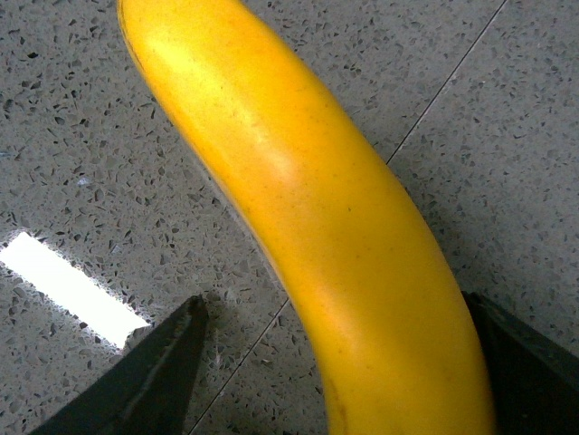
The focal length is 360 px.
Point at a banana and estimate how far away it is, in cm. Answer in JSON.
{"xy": [353, 251], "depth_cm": 7.2}
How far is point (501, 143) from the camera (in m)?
0.123
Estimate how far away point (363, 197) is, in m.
0.074
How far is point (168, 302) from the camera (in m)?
0.105
